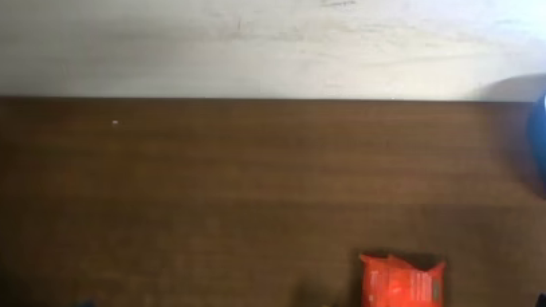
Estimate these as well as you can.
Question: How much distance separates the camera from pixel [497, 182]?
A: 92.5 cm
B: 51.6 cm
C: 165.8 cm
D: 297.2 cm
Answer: B

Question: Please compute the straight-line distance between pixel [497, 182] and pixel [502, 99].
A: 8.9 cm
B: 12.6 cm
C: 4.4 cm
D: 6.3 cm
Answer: B

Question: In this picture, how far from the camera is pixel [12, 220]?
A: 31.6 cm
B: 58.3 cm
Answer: B

